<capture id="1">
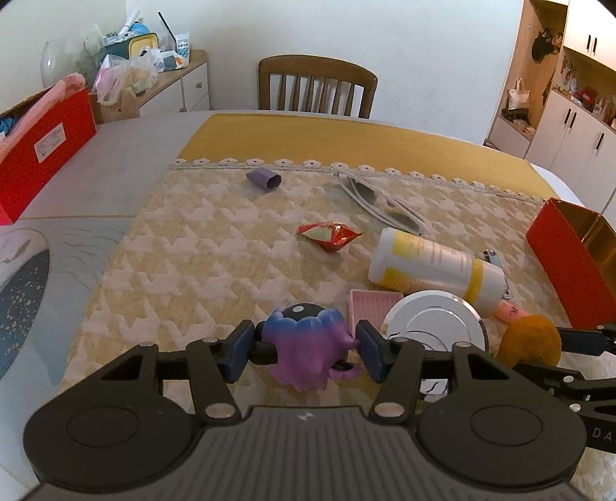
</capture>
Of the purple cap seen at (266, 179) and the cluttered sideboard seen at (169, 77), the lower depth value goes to the purple cap.
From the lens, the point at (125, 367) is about 7.6 centimetres away.
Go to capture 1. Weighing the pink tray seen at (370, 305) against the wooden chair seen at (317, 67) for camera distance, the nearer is the pink tray.
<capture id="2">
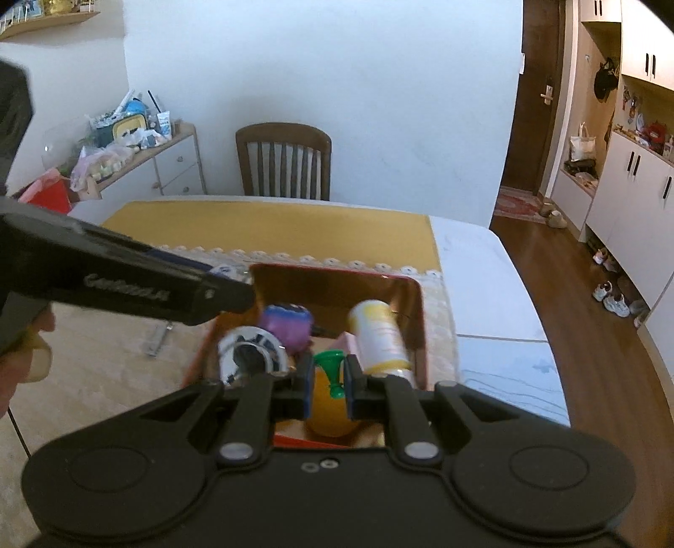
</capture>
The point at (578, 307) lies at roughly 136.9 centimetres from the camera.
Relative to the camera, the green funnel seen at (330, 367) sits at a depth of 13.4 centimetres.
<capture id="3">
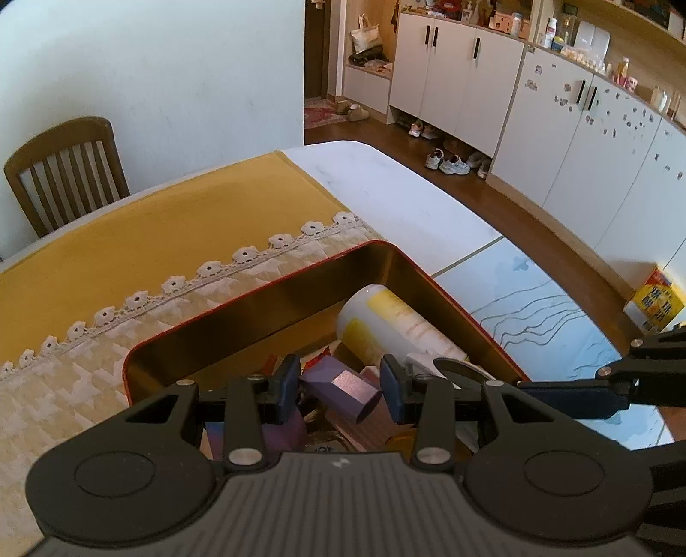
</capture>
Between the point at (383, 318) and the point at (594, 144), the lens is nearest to the point at (383, 318).
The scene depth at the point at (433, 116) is 190.4 centimetres.
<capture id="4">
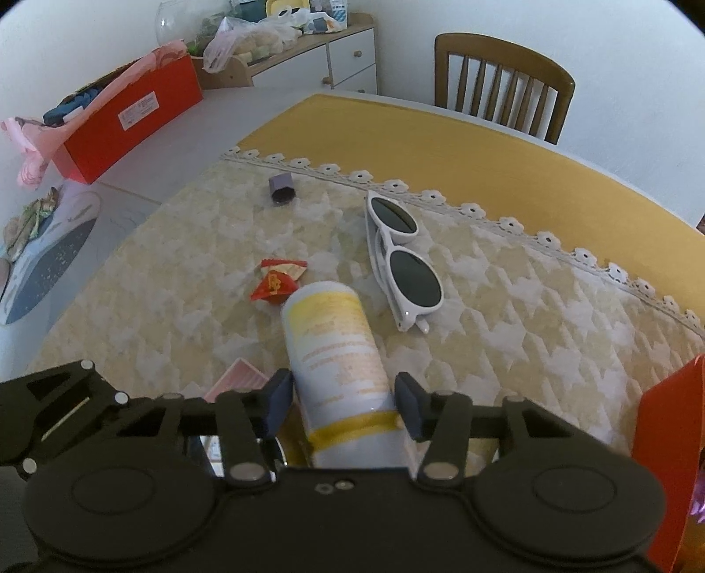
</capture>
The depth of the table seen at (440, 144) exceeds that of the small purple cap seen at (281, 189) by 4.7 centimetres.
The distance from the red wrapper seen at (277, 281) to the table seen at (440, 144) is 23.6 centimetres.
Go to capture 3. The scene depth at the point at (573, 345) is 23.0 centimetres.
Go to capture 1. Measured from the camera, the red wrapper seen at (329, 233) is 23.0 centimetres away.
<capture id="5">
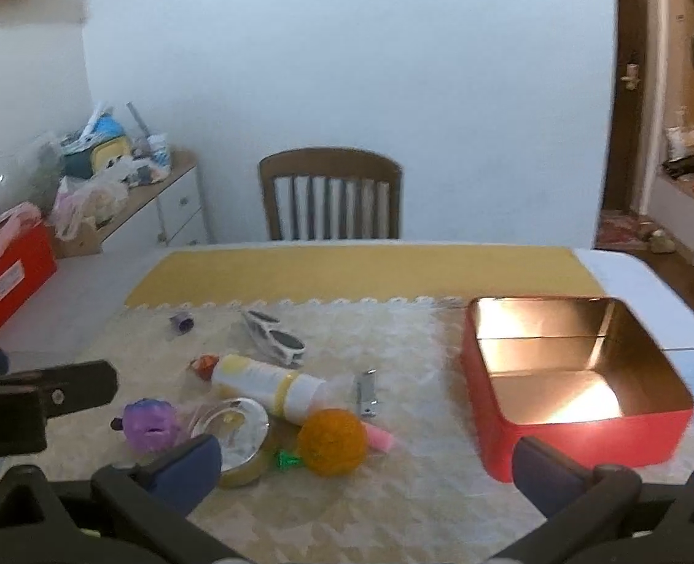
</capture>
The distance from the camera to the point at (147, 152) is 115.5 centimetres.
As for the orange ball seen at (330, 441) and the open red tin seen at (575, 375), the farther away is the open red tin.
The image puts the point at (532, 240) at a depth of 140.0 centimetres.
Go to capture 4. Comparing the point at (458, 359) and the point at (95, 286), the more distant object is the point at (95, 286).
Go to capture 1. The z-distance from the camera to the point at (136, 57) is 57.9 centimetres.
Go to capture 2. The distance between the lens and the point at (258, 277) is 32.7 centimetres.
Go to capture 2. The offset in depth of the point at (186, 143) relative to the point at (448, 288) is 68.5 centimetres.
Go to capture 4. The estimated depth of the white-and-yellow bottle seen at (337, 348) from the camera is 13.2 centimetres.
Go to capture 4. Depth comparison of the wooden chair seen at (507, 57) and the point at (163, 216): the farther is the wooden chair seen at (507, 57).
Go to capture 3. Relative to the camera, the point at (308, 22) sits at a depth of 199.1 centimetres.
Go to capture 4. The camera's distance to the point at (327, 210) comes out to 26.1 centimetres.
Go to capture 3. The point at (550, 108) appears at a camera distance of 120.9 centimetres.
